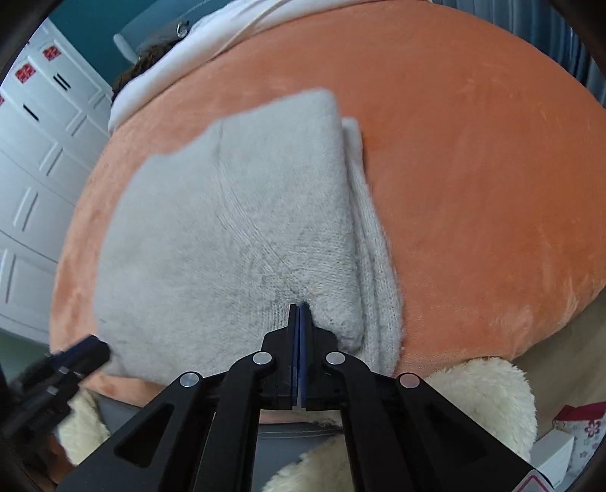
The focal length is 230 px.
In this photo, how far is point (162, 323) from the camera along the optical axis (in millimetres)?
133

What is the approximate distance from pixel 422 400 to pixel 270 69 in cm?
51.9

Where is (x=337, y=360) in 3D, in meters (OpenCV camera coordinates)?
(0.012, 0.038, 0.076)

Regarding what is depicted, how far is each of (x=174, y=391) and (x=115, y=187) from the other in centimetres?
56.4

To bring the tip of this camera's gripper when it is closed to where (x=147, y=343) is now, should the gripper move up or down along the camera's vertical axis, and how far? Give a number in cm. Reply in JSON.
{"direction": "down", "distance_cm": 2.7}

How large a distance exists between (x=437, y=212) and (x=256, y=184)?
0.131 m

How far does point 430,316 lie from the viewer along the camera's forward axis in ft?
0.424

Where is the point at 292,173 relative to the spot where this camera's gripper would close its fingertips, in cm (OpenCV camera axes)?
(-0.8, -8.6, 1.0)

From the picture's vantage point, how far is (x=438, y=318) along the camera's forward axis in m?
0.127

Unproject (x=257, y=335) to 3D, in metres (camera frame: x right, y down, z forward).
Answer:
(-0.024, 0.042, 0.116)

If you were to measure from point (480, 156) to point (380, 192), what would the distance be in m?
0.110

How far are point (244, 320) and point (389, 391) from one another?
0.272ft

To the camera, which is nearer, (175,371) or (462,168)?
(175,371)

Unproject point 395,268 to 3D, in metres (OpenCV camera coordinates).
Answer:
(0.061, 0.010, 0.148)

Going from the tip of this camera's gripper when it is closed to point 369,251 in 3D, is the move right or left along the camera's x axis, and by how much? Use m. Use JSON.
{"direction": "right", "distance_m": 0.038}

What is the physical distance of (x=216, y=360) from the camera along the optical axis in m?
0.117

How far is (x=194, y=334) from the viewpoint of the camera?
125mm

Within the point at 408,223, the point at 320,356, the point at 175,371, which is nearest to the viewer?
the point at 320,356

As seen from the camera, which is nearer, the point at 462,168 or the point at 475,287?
the point at 475,287

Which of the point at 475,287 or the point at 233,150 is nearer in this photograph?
the point at 475,287

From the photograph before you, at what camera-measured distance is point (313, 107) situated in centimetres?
15.6

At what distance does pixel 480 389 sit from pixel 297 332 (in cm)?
11.9

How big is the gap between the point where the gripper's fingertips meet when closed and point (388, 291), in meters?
0.050

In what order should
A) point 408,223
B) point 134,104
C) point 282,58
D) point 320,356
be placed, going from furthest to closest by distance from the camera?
point 134,104, point 282,58, point 408,223, point 320,356

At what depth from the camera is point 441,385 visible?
107 mm

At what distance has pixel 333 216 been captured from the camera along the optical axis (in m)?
0.122

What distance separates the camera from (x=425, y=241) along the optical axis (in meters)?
0.148
